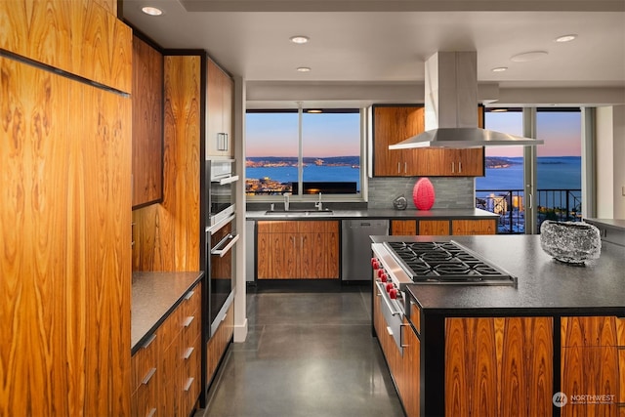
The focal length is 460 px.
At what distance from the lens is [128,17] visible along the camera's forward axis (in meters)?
2.32

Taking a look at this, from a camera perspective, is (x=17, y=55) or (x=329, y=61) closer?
(x=17, y=55)

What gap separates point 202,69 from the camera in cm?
289

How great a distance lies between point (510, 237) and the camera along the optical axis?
3816 millimetres

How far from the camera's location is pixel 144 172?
2521mm

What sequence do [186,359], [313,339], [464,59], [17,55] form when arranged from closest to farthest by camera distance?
[17,55]
[186,359]
[464,59]
[313,339]

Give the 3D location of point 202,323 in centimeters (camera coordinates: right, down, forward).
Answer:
(-68, 72, 285)

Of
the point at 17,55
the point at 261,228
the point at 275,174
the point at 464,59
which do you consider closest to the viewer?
the point at 17,55

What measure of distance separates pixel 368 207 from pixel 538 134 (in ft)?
9.20

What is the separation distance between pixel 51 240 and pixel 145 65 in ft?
5.67

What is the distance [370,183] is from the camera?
6.37m

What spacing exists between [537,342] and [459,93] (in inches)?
78.1

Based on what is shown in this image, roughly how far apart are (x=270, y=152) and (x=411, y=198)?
212 cm

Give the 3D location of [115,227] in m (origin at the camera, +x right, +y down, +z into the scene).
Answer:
(-0.59, 0.06, 1.38)

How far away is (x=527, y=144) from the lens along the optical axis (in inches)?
134

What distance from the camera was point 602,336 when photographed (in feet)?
6.23

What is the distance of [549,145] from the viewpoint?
22.2ft

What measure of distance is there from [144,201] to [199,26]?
101 centimetres

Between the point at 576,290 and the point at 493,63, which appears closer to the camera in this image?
the point at 576,290

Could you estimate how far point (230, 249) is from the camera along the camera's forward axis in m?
3.67

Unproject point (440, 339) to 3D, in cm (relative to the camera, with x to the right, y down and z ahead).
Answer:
(53, 54, 189)

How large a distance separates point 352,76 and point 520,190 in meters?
4.02
